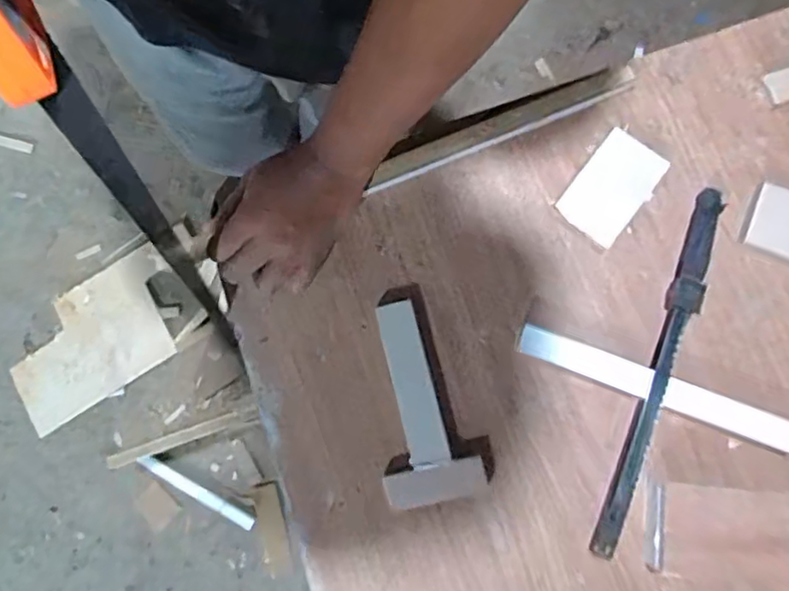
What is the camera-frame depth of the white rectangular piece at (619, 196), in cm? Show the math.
Edge pixels: (645, 144), (578, 232)
True span across the view ≈ 9.3 cm
Span in the image = √((645 − 578)² + (232 − 144)²) = 111 px
Focal length ≈ 620 px
Depth = focal length × true span / span in the image = 620 × 9.3 / 111 = 51.9 cm
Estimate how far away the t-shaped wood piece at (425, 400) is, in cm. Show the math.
Edge pixels: (413, 286), (423, 507)
True span across the view ≈ 18.0 cm
Span in the image = √((423 − 413)² + (507 − 286)²) = 221 px
Depth = focal length × true span / span in the image = 620 × 18.0 / 221 = 50.5 cm
